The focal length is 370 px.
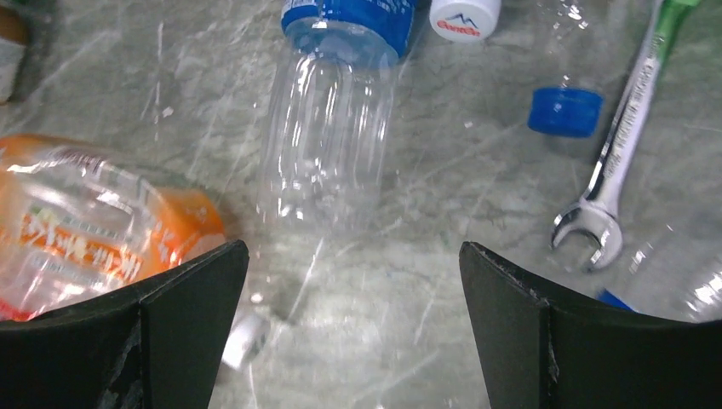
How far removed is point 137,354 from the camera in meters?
0.080

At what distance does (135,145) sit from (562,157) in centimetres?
27.8

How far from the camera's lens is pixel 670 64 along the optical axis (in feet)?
0.610

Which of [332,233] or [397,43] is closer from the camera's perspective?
[397,43]

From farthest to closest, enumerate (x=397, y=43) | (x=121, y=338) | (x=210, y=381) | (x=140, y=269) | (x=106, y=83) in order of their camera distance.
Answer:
1. (x=106, y=83)
2. (x=140, y=269)
3. (x=397, y=43)
4. (x=210, y=381)
5. (x=121, y=338)

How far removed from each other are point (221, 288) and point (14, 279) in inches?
7.29

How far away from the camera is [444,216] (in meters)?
0.214

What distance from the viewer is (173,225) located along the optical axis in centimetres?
19.9

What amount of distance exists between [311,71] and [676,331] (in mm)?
221

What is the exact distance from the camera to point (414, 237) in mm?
218

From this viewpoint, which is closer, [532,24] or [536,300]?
[536,300]

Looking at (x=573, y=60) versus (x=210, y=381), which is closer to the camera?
(x=210, y=381)

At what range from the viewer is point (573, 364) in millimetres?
67

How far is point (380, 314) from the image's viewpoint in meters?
0.224

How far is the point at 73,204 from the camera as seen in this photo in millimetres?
208

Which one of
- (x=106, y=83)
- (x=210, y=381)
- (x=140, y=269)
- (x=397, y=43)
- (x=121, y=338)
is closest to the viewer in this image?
(x=121, y=338)

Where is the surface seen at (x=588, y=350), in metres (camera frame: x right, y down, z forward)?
(0.038, 0.025, 0.063)

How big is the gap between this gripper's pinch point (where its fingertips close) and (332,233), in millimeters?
82

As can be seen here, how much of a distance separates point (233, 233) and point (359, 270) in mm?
89

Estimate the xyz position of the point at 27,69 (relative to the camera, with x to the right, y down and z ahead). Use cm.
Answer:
(-26.2, -10.3, 28.2)

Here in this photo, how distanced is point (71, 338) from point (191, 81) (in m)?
0.226

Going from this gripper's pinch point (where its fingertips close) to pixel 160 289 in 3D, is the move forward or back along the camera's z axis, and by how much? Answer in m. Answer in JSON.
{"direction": "back", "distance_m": 0.057}

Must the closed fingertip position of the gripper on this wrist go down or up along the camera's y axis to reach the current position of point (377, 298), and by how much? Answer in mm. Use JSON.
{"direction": "down", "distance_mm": 39}

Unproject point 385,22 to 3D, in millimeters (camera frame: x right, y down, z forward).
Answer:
(8, -84, 172)

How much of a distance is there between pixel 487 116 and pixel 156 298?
182 millimetres

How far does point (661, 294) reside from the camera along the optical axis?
0.622 feet

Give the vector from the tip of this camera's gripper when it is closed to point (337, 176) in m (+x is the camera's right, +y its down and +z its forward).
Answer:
(-0.013, -0.035, 0.079)
